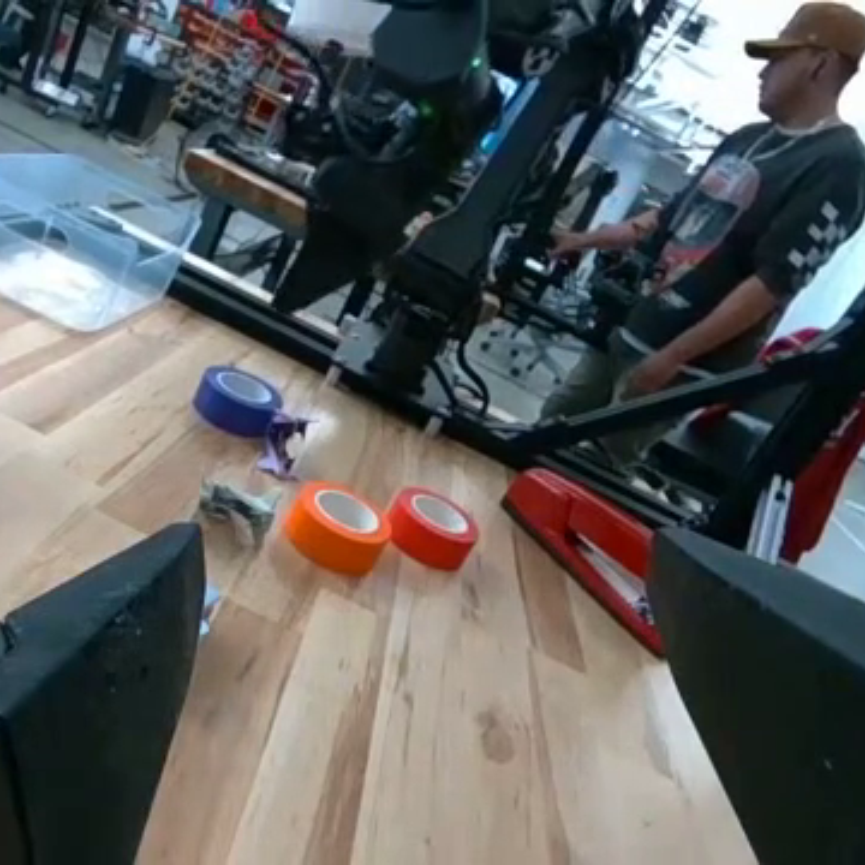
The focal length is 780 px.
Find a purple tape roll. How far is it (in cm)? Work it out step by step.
Location: (239, 400)
Edges: (201, 384), (272, 420)
Apparent size = sqrt((272 - 201)^2 + (420 - 384)^2) = 80 px
Real size ≈ 5.7 cm
Depth = focal length * real size / apparent size = 780 * 5.7 / 80 = 55.6 cm
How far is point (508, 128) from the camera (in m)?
0.703
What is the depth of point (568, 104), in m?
0.700
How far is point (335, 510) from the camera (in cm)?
48.7
